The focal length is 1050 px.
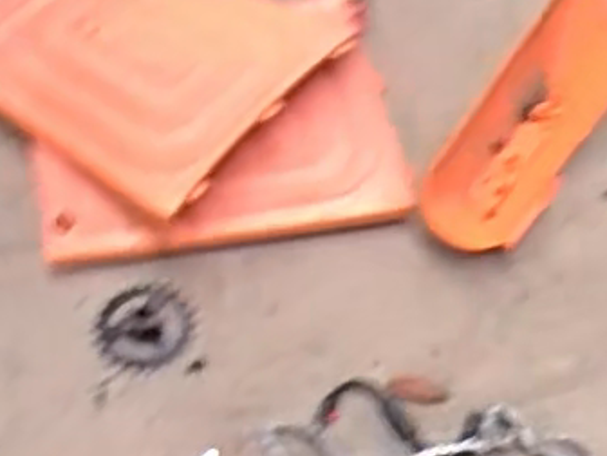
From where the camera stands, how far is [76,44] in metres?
1.040

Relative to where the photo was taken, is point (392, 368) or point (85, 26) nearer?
point (392, 368)

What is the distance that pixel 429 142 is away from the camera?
101.6 cm

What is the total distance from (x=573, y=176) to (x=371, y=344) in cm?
27.3

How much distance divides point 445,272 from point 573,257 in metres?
0.130

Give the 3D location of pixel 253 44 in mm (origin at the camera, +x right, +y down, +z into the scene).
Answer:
(-47, -176, 1028)

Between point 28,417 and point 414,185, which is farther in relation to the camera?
point 414,185

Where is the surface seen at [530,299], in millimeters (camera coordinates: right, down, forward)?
(208, 65, 953)

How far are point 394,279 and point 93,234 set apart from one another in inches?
10.87

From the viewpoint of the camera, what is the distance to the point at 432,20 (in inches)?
47.38

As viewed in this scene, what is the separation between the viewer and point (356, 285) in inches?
37.53

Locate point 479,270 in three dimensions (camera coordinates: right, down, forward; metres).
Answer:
(0.161, 0.039, 0.955)

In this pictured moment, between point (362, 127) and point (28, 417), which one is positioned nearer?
point (28, 417)

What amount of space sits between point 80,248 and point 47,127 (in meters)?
0.132

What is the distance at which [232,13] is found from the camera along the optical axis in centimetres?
105.7

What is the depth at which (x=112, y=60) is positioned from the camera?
1030 mm

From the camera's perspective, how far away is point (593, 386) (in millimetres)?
913

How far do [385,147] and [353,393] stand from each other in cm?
24.7

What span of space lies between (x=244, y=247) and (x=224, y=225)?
0.027m

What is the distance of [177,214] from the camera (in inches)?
37.81

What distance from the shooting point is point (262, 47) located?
3.377 ft
